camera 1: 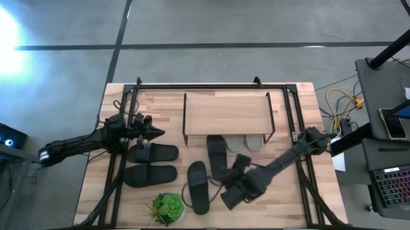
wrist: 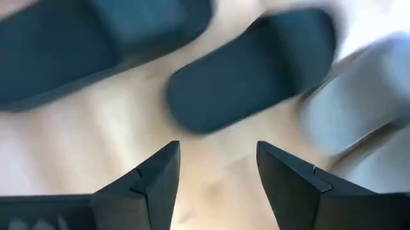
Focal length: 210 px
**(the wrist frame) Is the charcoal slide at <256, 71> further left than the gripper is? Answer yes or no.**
No.

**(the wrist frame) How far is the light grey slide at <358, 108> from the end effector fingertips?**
23.0 centimeters.

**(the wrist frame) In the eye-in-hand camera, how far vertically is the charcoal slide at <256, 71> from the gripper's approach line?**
Up 1.8 centimeters.

